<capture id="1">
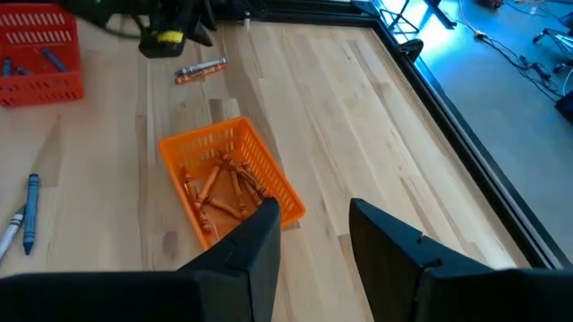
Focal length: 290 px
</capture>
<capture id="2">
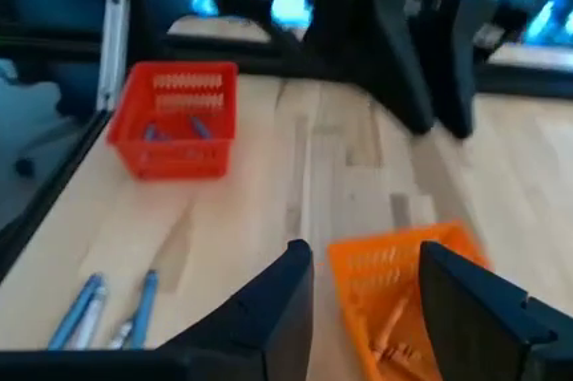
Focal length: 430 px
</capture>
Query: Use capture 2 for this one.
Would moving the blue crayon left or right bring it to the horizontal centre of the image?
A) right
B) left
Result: A
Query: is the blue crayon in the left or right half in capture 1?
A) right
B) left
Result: B
